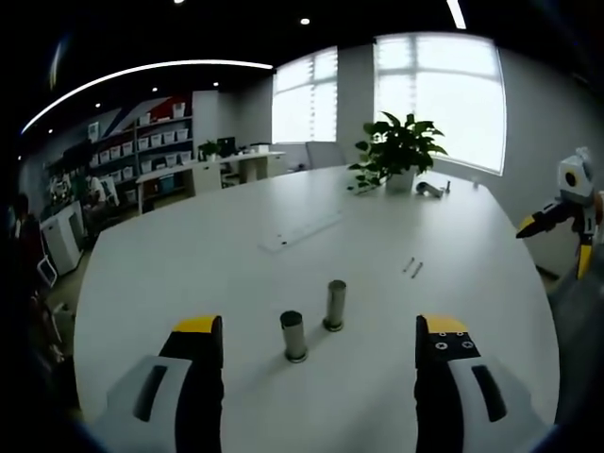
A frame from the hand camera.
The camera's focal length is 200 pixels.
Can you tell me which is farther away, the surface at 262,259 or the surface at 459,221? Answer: The surface at 459,221.
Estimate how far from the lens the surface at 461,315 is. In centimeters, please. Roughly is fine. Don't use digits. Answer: Twenty-one centimetres.
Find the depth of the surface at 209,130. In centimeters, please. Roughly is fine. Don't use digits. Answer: Three hundred ninety-three centimetres.
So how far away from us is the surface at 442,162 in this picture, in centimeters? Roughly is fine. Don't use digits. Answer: One hundred ninety-three centimetres.
